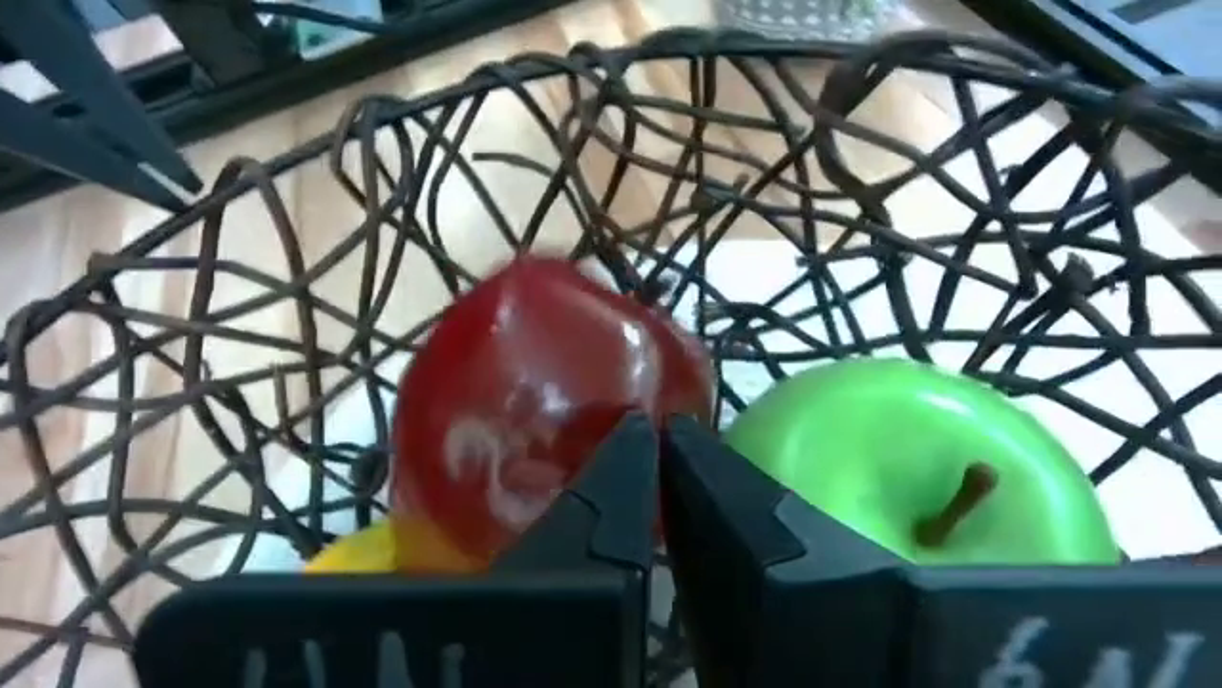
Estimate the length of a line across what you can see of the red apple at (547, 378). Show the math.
Real size ≈ 6.8 cm
Edges: (392, 487), (647, 308)
Size in pixels = √((647 − 392)² + (487 − 308)²) = 312 px
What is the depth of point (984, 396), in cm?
12.3
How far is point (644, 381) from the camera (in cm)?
12.5
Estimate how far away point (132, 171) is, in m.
0.14
